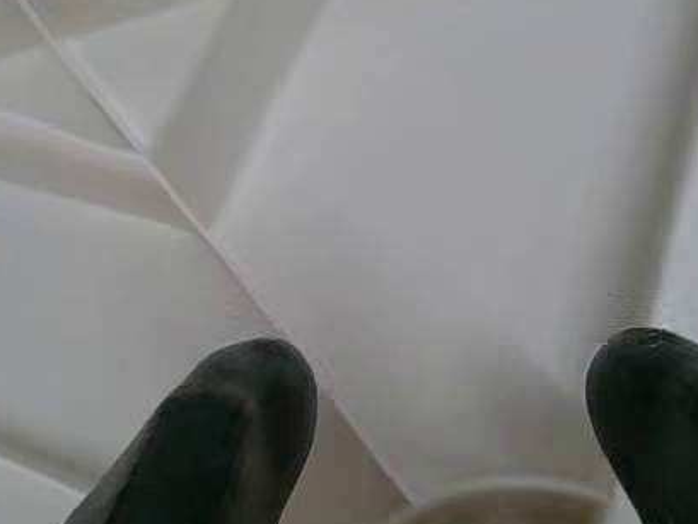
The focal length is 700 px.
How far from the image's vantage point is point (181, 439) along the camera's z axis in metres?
0.070

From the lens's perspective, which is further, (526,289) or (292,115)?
(292,115)

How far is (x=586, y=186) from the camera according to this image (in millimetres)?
142

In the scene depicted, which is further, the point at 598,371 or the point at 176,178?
the point at 176,178

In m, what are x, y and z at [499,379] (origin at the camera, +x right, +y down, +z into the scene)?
(0.028, 0.022, 0.125)

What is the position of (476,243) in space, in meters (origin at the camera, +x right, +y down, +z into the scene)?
(0.027, -0.004, 0.143)

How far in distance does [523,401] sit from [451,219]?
4.4 centimetres

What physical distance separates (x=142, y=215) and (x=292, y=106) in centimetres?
4.5

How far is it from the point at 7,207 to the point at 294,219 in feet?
0.255

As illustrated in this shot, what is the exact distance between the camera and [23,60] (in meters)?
0.203

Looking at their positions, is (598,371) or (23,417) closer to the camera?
(598,371)

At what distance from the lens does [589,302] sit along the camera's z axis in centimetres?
12.8

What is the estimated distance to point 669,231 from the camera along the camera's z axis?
12.9 cm

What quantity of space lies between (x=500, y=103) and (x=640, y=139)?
33mm

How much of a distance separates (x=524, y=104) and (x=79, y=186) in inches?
4.37

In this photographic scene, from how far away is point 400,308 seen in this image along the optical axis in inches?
5.49

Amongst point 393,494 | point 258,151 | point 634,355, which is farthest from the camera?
point 258,151

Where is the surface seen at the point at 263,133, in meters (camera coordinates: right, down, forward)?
(-0.021, -0.031, 0.175)

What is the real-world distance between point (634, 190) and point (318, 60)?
0.088 m

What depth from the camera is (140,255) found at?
6.60 inches

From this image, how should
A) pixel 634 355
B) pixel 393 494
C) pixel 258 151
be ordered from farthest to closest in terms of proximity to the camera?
pixel 258 151 → pixel 393 494 → pixel 634 355

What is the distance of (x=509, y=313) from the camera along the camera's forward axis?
0.132 meters

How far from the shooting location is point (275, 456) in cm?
8.0
